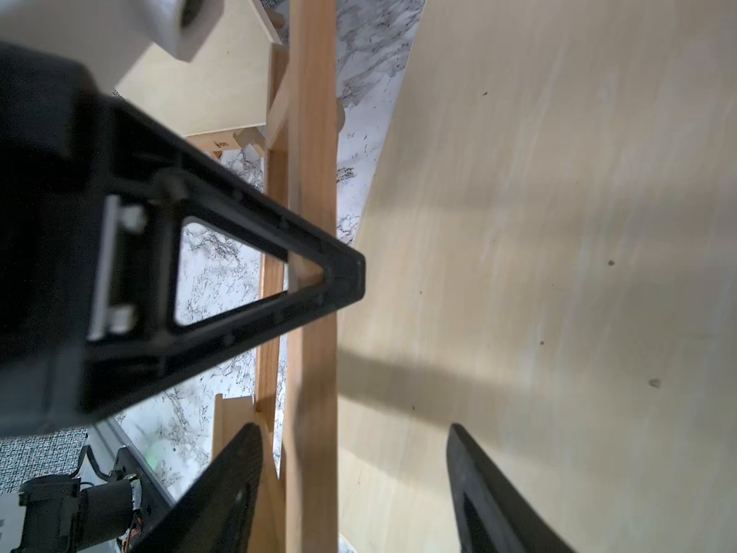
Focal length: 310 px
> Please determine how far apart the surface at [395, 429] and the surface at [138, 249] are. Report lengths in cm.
21.2 cm
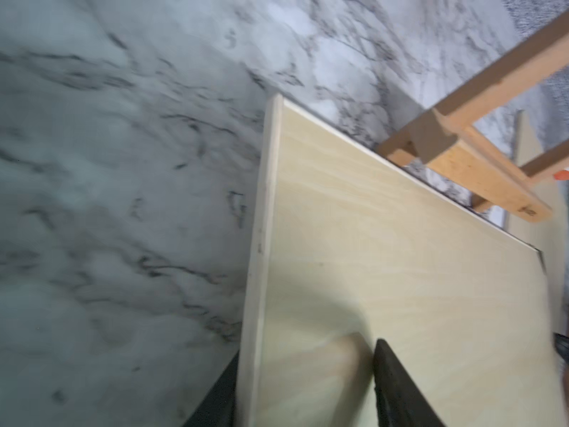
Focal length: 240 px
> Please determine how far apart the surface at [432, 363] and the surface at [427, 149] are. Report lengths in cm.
9.7 cm
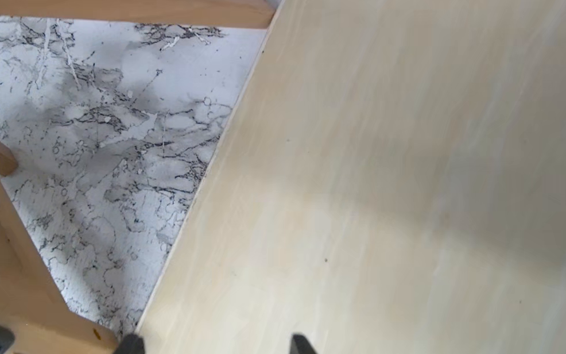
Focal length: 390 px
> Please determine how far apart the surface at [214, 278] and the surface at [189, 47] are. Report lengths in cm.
14.1 cm
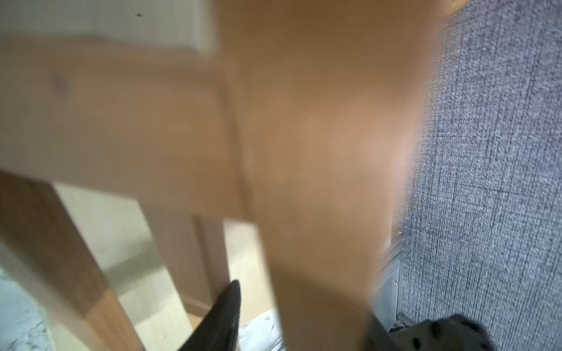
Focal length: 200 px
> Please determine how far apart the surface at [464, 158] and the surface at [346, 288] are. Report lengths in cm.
43.3 cm
